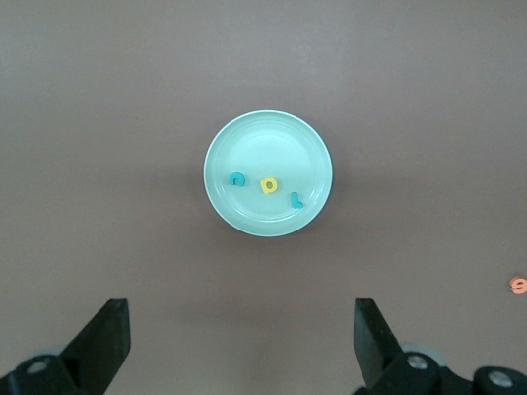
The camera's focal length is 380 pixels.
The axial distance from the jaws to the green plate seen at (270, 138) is 17.3 in.
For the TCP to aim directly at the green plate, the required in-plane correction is 0.6 in right and 2.4 in up.
